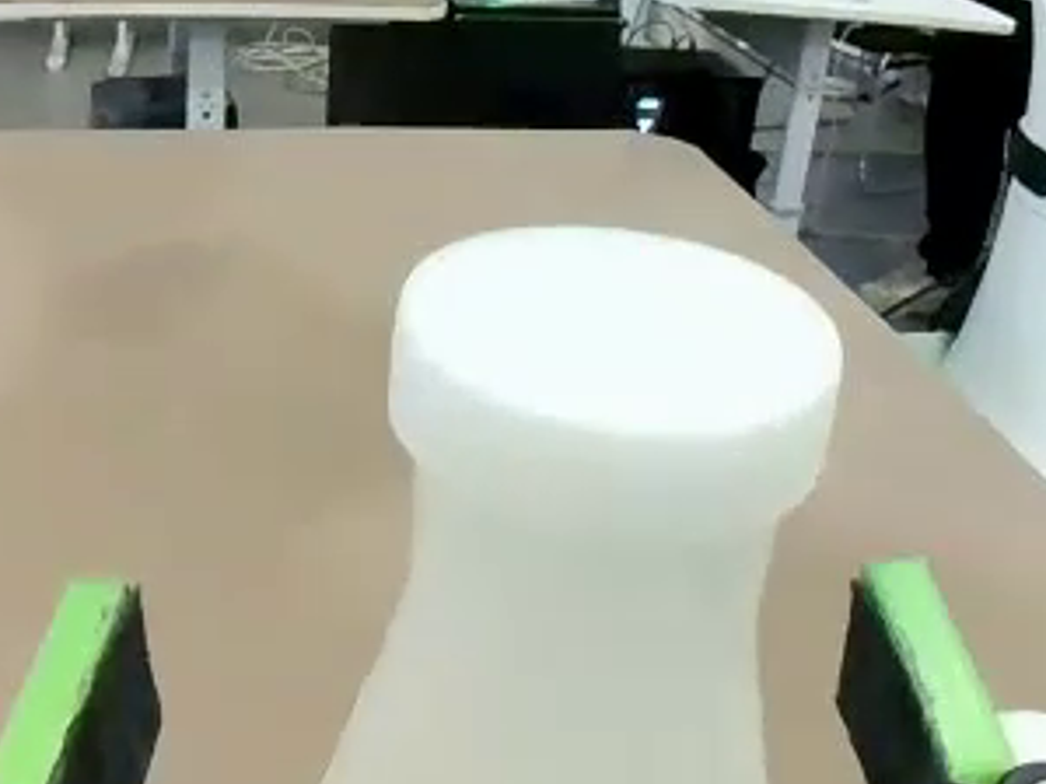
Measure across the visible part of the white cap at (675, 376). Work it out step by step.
Physical size ≈ 4.9 cm
Edge pixels: (393, 357), (836, 388)
Size in pixels = √((836 − 393)² + (388 − 357)²) = 444 px
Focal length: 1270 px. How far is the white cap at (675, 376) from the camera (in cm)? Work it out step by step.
Distance from the camera = focal length × physical size ÷ size in pixels = 1270 × 4.9 ÷ 444 = 14.0 cm
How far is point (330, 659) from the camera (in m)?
0.323
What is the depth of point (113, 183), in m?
0.627
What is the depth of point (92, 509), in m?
0.374
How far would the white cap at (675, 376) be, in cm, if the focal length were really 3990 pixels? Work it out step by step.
Distance from the camera = focal length × physical size ÷ size in pixels = 3990 × 4.9 ÷ 444 = 44.0 cm
